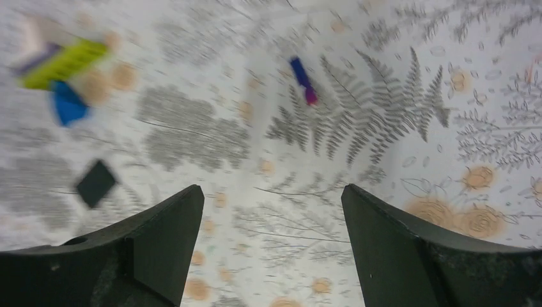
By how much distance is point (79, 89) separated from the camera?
1.011 ft

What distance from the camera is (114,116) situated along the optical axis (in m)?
0.303

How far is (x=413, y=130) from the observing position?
23.4 cm

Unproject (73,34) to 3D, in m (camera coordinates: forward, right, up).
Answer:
(0.298, -0.218, 0.133)

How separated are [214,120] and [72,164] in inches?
7.69

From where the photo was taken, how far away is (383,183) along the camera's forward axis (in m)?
0.247

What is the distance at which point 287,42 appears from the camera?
0.247 m

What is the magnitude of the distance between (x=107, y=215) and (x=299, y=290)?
24.0cm

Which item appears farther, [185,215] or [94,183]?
[94,183]

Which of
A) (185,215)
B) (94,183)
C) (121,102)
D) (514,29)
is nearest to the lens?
(185,215)

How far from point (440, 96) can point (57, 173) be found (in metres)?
0.423

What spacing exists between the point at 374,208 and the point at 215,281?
0.846 ft

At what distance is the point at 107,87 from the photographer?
299 millimetres

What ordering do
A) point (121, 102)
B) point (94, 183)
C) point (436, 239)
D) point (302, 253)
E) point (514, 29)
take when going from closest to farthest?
1. point (436, 239)
2. point (514, 29)
3. point (302, 253)
4. point (121, 102)
5. point (94, 183)

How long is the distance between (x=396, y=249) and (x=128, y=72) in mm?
304

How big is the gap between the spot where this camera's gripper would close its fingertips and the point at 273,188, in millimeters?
124

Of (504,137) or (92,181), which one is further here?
(92,181)

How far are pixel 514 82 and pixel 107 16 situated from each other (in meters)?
0.378

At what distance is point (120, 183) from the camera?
12.44 inches

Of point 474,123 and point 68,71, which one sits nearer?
point 474,123

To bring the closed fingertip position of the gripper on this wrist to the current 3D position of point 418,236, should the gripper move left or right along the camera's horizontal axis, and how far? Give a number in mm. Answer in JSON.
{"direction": "right", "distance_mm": 41}

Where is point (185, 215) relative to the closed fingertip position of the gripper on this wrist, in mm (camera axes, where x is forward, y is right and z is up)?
(-29, -38, -8)

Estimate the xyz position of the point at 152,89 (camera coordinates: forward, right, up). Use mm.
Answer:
(286, -126, 70)

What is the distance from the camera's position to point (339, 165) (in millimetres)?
254

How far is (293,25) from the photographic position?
24.3 cm

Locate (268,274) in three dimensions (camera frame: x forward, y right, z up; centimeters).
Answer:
(29.0, -0.5, -12.4)

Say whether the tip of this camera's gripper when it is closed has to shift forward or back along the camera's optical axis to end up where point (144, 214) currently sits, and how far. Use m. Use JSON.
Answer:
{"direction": "back", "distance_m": 0.048}
